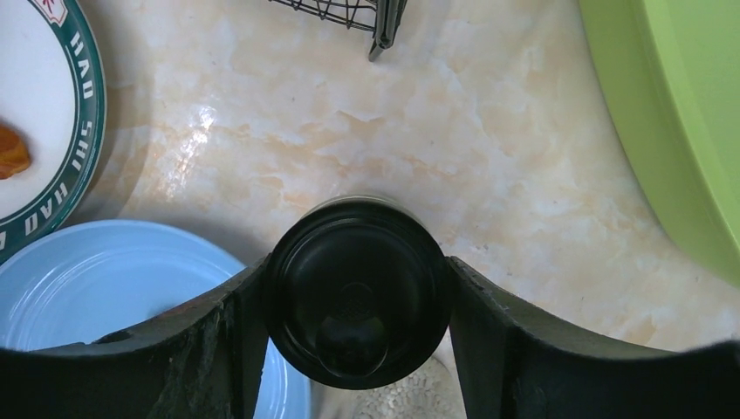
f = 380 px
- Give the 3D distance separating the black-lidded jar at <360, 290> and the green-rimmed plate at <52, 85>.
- About 22.6 centimeters.
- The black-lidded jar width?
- About 6.1 centimeters.
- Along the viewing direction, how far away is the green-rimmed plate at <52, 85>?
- About 21.3 centimeters.
